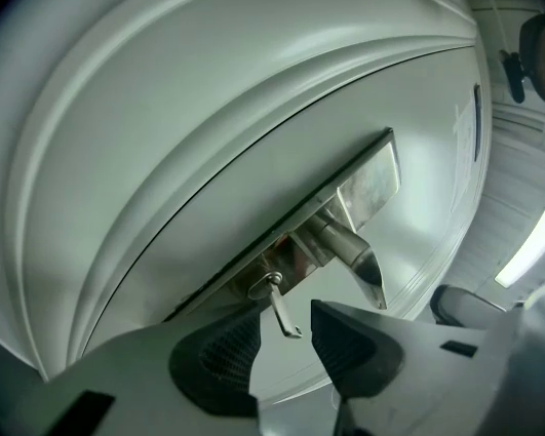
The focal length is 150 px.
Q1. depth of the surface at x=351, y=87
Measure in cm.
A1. 10.1

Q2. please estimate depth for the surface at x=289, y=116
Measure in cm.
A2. 9.9

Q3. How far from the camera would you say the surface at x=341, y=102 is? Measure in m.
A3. 0.105

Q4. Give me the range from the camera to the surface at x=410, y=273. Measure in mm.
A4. 342

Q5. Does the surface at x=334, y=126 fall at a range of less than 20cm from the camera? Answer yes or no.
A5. yes

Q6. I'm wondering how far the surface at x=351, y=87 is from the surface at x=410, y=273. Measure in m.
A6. 0.497

